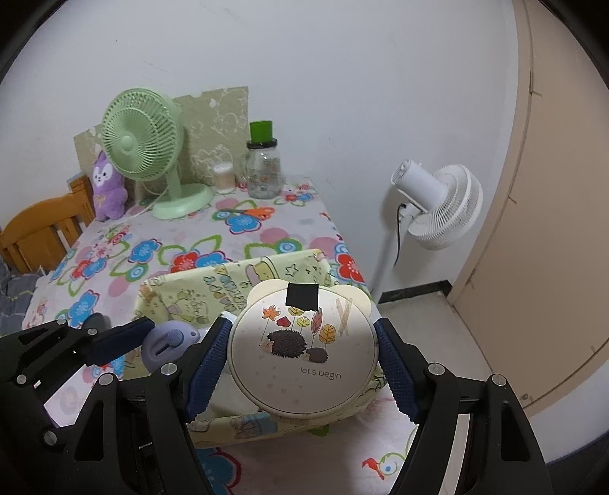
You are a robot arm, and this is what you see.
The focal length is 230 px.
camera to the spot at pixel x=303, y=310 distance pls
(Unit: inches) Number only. 4.7
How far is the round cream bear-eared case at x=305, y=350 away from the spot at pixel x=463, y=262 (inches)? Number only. 52.1
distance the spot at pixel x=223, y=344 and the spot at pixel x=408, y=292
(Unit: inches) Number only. 50.5
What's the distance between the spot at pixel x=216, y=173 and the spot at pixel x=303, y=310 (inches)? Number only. 21.4
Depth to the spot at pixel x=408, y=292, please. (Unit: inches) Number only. 47.6
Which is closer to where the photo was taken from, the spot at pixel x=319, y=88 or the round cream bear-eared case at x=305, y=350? round cream bear-eared case at x=305, y=350
